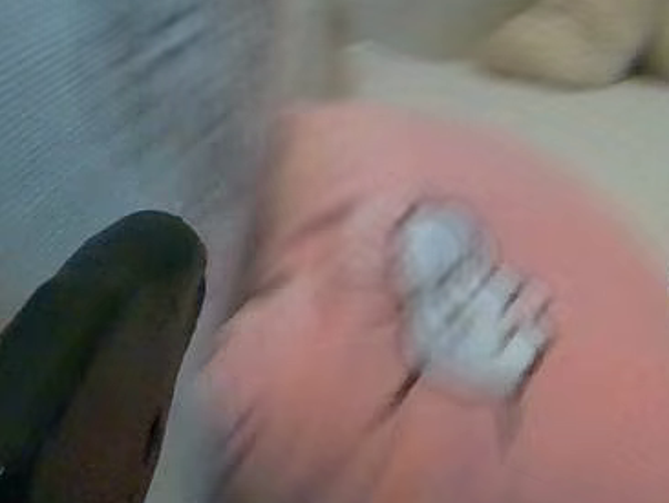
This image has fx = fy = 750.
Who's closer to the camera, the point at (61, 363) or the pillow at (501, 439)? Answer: point at (61, 363)
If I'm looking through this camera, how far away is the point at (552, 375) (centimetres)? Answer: 26.1
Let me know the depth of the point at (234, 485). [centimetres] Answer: 21.5
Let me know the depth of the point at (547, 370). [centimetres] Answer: 26.2
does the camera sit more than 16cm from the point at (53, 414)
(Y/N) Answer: N.
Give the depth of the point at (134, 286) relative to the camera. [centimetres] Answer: 8.2
